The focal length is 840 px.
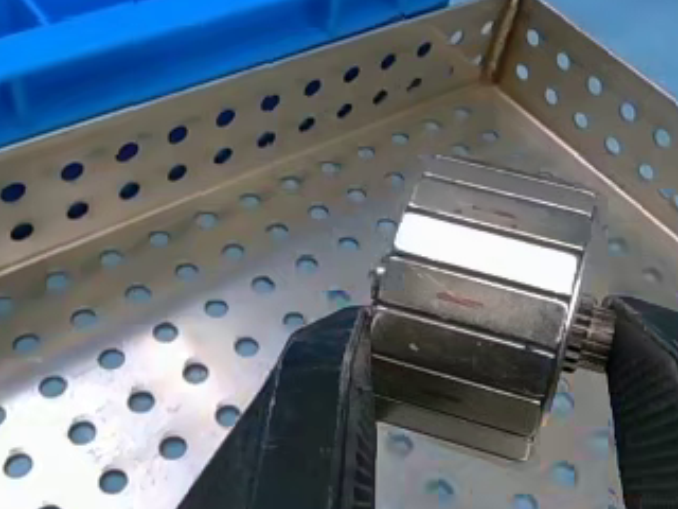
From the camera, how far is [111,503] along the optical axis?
188 millimetres

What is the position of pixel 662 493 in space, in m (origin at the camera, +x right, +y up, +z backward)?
(0.030, -0.022, -0.076)

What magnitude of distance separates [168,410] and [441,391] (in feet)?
0.386

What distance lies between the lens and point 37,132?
0.207m

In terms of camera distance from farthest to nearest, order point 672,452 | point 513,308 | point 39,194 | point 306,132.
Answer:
point 306,132 → point 39,194 → point 513,308 → point 672,452

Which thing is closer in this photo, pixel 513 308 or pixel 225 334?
pixel 513 308

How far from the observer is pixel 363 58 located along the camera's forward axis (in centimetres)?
25.4

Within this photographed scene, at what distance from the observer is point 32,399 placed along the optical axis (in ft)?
0.662

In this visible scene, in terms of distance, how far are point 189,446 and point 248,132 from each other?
0.094 metres

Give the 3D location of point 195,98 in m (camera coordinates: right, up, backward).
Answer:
(-0.037, 0.041, -0.223)

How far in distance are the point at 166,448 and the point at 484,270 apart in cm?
12.3

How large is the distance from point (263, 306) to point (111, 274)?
0.136 ft

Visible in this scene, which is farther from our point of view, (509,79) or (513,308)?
(509,79)

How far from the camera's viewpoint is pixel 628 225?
0.868 ft

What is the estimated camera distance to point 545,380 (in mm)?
95

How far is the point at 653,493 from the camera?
78mm

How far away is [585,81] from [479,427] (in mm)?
194

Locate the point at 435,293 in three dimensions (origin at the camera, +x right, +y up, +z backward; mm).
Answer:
(12, -5, -99)

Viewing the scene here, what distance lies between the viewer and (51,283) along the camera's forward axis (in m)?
0.224

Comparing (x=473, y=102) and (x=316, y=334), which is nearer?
(x=316, y=334)

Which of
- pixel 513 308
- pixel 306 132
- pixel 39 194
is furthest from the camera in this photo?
pixel 306 132

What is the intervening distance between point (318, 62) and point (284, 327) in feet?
0.254

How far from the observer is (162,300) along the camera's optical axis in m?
0.225
